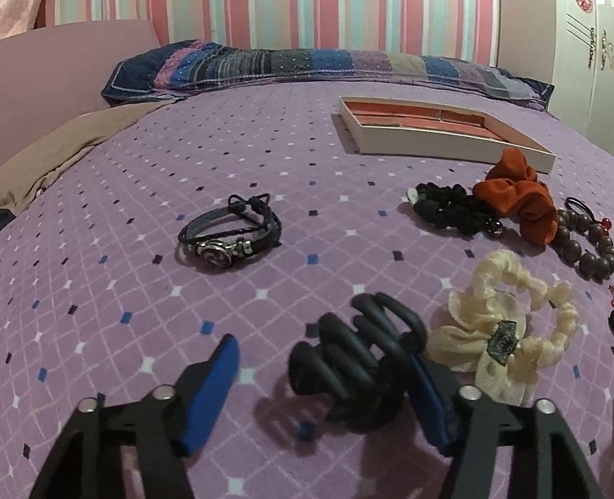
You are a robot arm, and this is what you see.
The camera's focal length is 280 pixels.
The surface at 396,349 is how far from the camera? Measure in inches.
3.4 inches
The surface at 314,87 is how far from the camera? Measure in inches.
32.5 inches
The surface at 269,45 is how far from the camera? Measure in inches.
55.6 inches
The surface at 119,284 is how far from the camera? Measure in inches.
6.3 inches
